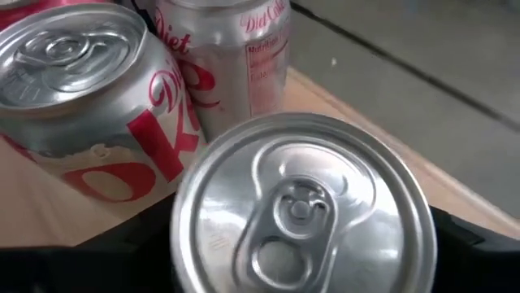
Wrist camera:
**Question:** If a tool must reach the silver-topped can at (x=98, y=118) from the side not facing the silver can at (x=302, y=218), is that right or left, from the camera's view?
Options: right | left
**Answer:** left

**Question:** If this photo were printed on clear film and viewed from the back, would the silver-topped can at (x=98, y=118) be on the left or right of the silver can at (x=302, y=218)?
Options: right | left
**Answer:** right

